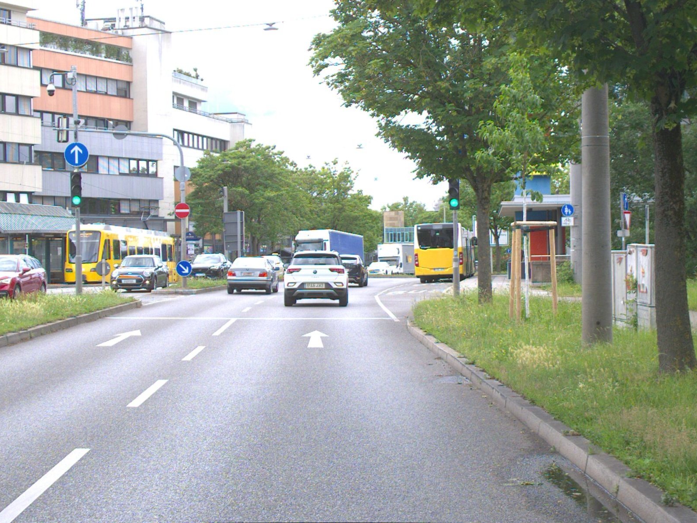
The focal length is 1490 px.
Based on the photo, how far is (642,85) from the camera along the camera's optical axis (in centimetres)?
1382

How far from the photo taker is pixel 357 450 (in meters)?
11.2

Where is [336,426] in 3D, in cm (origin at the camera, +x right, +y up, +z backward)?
(-10, -139, -1267)

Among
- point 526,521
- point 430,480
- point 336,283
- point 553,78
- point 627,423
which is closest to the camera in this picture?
point 526,521

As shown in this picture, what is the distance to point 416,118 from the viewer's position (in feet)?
99.2

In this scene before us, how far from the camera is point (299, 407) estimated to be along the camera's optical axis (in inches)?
559

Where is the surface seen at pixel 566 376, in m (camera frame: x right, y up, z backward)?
(2.17, -1.13, -14.87)

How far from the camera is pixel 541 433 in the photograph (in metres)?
12.2

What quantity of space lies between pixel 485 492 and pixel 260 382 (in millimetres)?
7797

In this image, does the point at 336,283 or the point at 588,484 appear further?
the point at 336,283

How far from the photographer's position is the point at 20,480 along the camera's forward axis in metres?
9.72

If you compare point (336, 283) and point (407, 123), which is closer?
point (407, 123)

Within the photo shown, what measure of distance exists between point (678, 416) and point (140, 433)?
431 cm

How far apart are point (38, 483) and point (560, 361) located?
7822 millimetres

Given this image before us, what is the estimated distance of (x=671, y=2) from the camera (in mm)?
12115

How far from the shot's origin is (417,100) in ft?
98.7

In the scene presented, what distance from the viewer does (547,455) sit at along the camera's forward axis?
36.1 ft

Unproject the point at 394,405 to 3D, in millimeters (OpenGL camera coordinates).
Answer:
(441, -1374, -14390)

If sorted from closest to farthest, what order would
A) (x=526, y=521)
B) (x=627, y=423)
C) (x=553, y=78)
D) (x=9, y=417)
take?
(x=526, y=521) → (x=627, y=423) → (x=9, y=417) → (x=553, y=78)

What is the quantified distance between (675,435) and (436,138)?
66.6ft

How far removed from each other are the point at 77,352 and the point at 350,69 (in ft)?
36.0

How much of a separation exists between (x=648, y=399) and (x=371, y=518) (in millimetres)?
4499

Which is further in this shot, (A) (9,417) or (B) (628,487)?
(A) (9,417)
